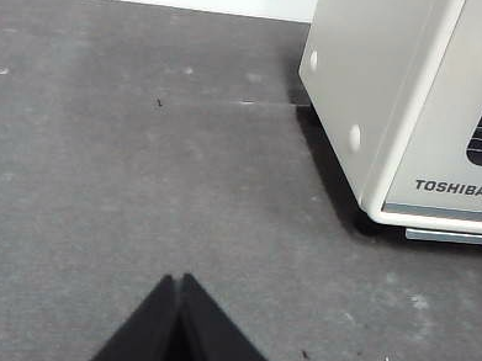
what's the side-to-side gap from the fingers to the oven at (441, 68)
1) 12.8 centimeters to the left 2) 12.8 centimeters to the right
2
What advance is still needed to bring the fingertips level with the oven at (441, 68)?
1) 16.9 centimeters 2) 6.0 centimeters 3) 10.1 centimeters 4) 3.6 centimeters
1
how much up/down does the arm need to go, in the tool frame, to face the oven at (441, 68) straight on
1.4 centimeters up
